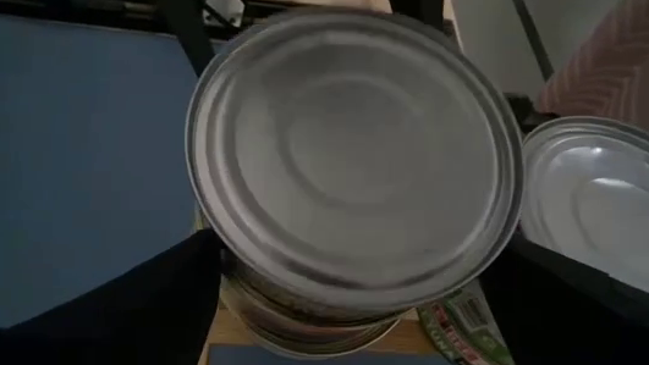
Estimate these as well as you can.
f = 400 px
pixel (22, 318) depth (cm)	32.1
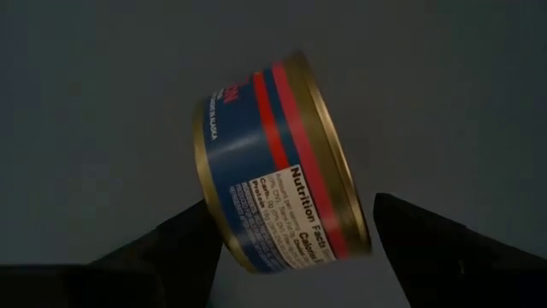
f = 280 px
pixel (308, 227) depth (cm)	8.1
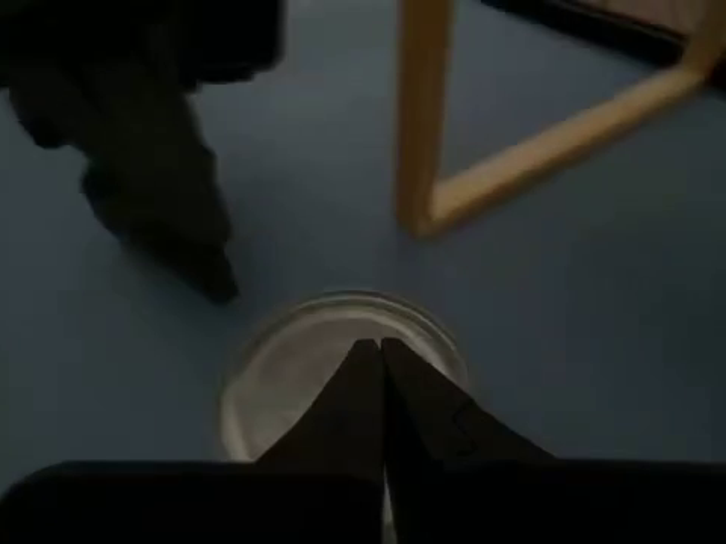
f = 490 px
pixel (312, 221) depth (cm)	26.7
